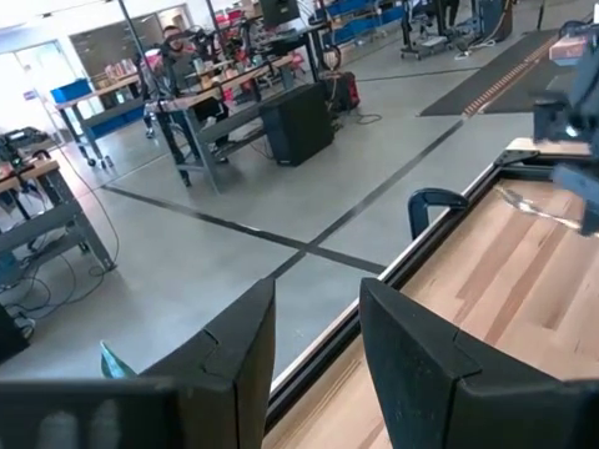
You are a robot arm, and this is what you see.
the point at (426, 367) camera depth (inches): 2.7
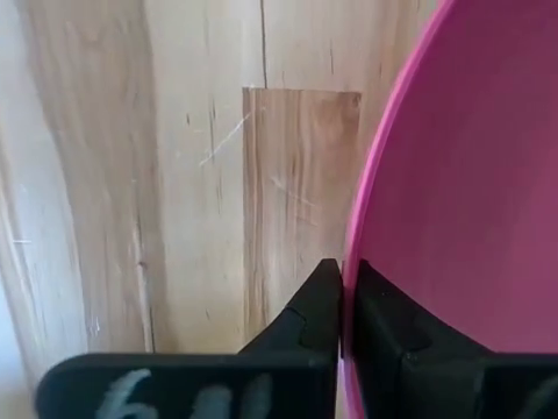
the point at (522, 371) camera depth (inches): 1.3
